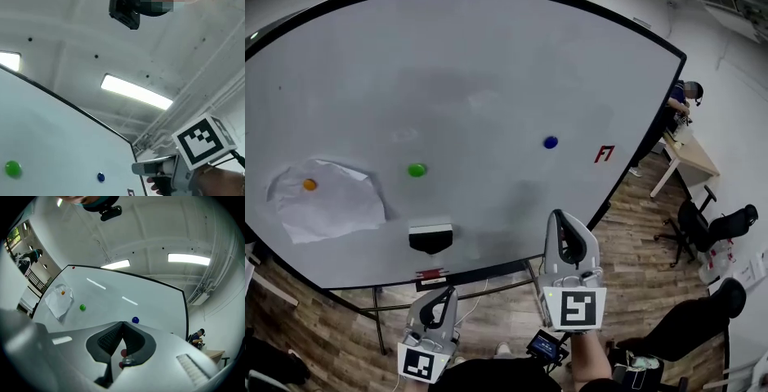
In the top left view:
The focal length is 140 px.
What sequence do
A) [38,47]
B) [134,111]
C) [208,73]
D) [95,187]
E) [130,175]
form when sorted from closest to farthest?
[95,187] < [130,175] < [38,47] < [208,73] < [134,111]

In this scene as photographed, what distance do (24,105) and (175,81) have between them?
2.99 metres

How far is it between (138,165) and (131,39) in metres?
2.36

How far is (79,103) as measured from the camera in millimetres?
2720

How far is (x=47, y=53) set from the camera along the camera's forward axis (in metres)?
2.10

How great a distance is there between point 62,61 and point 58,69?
0.15 m

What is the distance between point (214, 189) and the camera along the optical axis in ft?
0.60

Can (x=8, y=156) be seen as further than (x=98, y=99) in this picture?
No

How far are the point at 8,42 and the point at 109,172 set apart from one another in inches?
93.90

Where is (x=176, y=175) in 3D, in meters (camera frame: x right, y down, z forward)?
(0.088, 0.110, 0.190)

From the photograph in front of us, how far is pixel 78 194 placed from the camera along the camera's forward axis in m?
0.27

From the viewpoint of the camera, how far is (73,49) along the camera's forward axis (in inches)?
86.67

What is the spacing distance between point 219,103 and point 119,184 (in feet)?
9.73

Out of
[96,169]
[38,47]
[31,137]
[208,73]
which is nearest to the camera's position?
[31,137]

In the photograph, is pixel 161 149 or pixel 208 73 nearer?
pixel 208 73

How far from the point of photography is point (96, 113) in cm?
291.6

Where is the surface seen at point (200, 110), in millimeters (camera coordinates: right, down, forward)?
(1597, 158, 2872)

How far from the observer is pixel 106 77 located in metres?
1.77

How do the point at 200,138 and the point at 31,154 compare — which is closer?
the point at 200,138

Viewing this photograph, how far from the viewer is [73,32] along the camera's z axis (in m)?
2.07

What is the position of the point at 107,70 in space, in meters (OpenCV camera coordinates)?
(-0.255, -0.469, 2.557)

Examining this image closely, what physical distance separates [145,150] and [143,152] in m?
0.05

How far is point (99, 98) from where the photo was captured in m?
2.79
